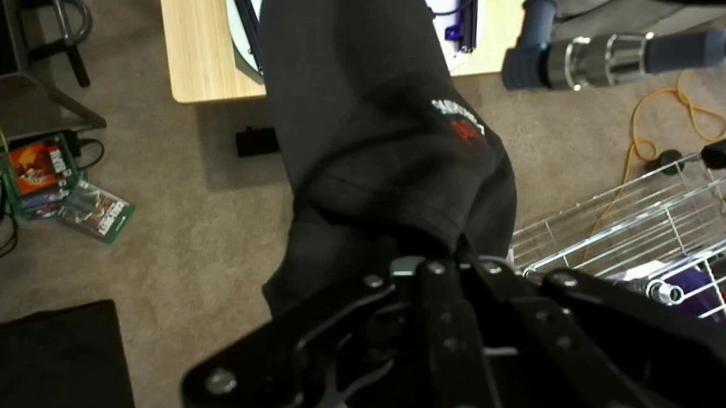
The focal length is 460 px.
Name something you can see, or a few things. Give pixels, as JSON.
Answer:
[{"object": "cap", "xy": [381, 137]}]

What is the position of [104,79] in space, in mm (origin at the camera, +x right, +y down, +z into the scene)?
(-838, -403, 1477)

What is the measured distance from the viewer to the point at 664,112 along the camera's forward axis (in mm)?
1733

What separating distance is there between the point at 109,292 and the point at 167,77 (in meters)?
0.714

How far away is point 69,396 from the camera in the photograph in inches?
40.73

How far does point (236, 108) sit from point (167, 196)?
0.363m

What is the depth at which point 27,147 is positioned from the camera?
1.355 meters

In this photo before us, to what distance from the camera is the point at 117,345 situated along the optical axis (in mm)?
1333

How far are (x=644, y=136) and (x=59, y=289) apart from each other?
206.5 centimetres

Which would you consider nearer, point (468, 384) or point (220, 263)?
point (468, 384)

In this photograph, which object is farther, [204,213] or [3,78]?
[204,213]

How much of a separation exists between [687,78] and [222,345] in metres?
1.953

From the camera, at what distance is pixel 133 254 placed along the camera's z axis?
1415mm

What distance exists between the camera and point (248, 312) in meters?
1.441

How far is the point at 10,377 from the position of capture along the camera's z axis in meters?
0.865

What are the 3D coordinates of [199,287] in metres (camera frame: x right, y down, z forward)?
(-0.517, 0.264, 1.430)

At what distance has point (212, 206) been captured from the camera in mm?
1467

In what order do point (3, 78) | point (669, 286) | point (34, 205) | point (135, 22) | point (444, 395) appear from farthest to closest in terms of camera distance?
1. point (135, 22)
2. point (34, 205)
3. point (3, 78)
4. point (669, 286)
5. point (444, 395)
